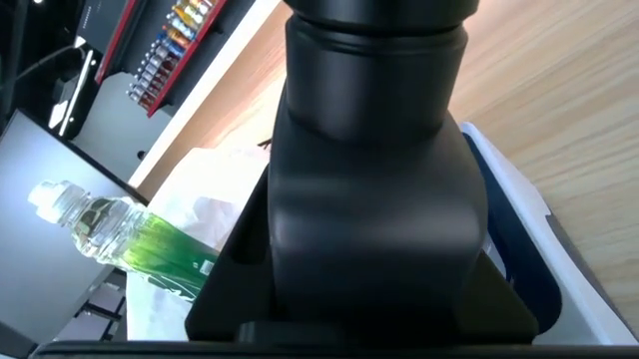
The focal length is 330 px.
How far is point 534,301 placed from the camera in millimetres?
99

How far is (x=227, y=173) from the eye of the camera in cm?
37.3

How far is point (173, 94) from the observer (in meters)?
2.47

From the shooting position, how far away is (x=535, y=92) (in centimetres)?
23.2

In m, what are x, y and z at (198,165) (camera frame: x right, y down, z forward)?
(-0.137, -0.016, 0.373)

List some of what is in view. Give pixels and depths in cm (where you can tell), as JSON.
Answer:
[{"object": "bottle", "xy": [130, 244], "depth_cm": 32.4}, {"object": "bag", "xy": [200, 189], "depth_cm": 38.8}, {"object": "black barcode scanner", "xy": [369, 200]}]

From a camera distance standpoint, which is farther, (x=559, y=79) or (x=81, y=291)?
(x=81, y=291)

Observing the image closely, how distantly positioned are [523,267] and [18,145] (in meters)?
0.71

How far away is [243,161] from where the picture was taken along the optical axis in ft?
1.16

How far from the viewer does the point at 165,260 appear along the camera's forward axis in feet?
1.11

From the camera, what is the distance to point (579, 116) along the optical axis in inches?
7.64

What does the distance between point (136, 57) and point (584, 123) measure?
108.08 inches

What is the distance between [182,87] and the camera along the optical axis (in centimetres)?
242.6

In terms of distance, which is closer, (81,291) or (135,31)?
(81,291)

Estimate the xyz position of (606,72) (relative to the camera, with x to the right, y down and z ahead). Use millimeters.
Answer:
(177, -66, 198)

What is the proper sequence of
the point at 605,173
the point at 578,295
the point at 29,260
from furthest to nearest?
the point at 29,260 > the point at 605,173 > the point at 578,295

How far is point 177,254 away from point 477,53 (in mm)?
370

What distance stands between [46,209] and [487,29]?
1.519ft
